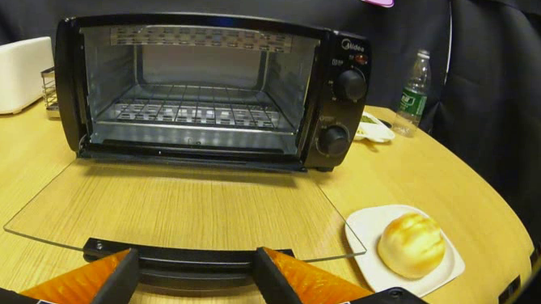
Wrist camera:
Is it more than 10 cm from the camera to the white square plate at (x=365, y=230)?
Yes

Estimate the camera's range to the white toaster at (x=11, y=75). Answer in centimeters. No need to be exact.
It's 28 cm away.

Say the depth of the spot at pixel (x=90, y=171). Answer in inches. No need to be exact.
Roughly 10 in from the viewpoint.

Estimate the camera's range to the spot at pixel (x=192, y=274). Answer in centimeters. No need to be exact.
Roughly 15 cm.

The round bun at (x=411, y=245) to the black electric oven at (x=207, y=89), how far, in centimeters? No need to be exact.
roughly 42 cm

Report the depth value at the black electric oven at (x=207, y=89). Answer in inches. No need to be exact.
About 18 in from the camera.

